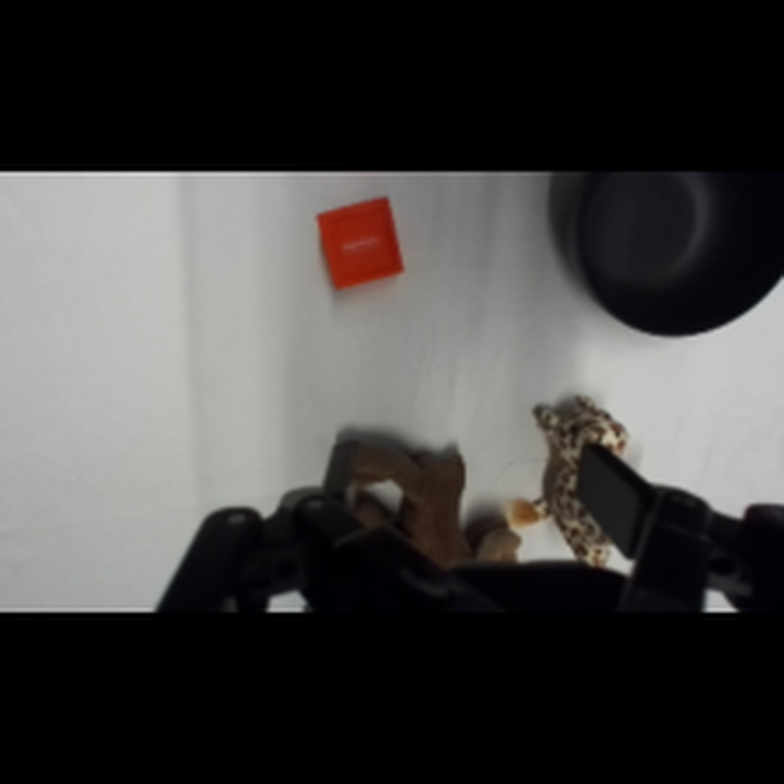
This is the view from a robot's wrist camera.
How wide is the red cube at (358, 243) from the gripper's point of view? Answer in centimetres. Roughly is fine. 6 centimetres.
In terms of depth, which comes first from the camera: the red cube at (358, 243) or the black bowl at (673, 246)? The red cube.
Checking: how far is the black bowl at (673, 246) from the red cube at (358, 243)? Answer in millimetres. 277 millimetres.
